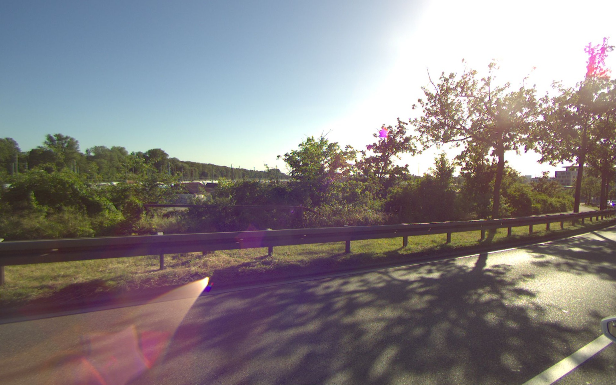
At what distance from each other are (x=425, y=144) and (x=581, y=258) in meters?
7.35

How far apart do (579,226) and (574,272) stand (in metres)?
11.4

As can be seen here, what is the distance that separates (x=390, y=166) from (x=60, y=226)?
63.8ft

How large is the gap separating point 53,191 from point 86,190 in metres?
0.83

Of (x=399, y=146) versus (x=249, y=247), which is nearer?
(x=249, y=247)

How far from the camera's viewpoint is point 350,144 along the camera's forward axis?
13450mm

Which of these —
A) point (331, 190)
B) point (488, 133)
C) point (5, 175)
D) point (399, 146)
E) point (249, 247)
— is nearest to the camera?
point (249, 247)

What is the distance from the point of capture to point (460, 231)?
11.3 m

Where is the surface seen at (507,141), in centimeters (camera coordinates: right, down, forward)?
(750, -196, 1203)

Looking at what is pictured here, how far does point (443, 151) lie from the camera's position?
16093 mm

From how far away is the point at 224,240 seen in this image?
554 centimetres

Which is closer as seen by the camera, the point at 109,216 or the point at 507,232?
the point at 109,216

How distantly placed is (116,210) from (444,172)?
1425 centimetres

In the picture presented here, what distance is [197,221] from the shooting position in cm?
947

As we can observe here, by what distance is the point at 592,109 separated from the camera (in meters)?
17.0

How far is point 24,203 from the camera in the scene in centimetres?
763

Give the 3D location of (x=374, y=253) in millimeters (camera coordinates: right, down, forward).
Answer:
(1462, 1272, 7170)

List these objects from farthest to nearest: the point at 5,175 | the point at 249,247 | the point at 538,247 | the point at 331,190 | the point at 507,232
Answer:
the point at 331,190, the point at 507,232, the point at 538,247, the point at 5,175, the point at 249,247

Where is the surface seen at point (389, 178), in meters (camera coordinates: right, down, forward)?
(5.64, -1.11, 22.35)

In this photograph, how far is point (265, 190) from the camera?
11610 millimetres

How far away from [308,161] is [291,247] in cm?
924

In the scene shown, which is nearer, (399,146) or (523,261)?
(523,261)

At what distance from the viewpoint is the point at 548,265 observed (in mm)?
6917
